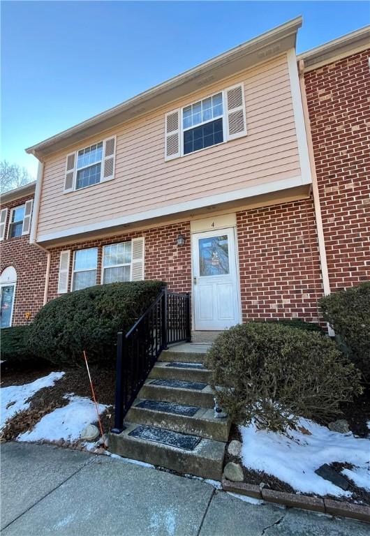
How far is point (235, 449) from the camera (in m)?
2.547
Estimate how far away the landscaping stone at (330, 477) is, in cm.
221.1
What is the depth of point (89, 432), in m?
3.254
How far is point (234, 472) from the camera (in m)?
2.305
